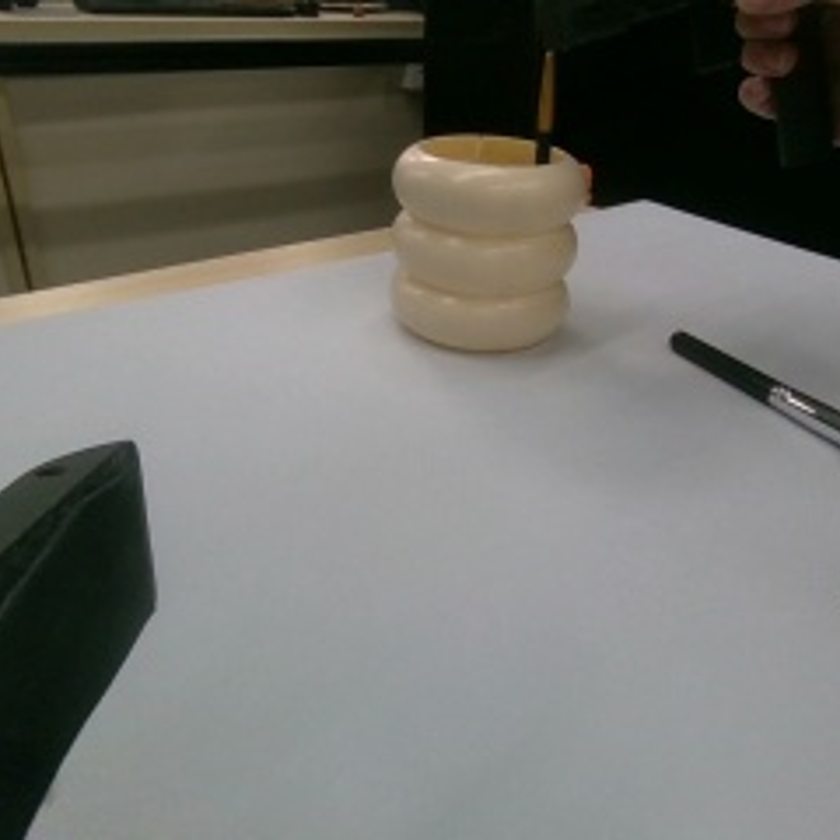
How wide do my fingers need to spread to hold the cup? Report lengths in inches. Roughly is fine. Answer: 4
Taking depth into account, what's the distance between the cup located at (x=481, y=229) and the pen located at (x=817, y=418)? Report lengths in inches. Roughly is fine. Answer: 7
